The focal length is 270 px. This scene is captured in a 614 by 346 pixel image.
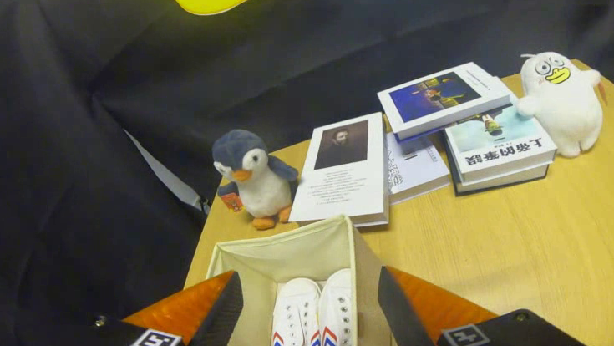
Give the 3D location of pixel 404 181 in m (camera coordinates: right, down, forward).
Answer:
(0.173, 0.018, 0.465)

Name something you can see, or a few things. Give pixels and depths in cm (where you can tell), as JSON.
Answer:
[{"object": "open cream fabric storage box", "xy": [283, 254], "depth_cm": 34.2}, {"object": "round pale wooden table", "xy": [560, 249]}]

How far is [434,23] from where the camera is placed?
0.56 m

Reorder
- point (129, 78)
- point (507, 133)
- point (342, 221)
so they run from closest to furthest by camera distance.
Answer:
point (342, 221)
point (507, 133)
point (129, 78)

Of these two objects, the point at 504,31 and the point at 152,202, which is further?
the point at 152,202

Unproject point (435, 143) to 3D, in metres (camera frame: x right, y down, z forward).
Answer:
(0.262, -0.068, 0.513)

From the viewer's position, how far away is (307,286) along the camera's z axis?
0.37 metres

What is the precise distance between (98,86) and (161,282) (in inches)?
35.20

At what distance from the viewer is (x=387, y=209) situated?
0.42 metres

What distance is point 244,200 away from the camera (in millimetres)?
564

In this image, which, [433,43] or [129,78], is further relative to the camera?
[129,78]

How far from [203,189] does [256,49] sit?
0.73 meters

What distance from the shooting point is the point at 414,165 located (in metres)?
0.48

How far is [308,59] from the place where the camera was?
2.278 ft

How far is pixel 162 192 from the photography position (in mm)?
1011

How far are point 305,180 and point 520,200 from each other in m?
0.40

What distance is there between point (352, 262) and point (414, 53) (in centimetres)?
66.0

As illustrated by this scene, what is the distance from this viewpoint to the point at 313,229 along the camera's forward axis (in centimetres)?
30.3
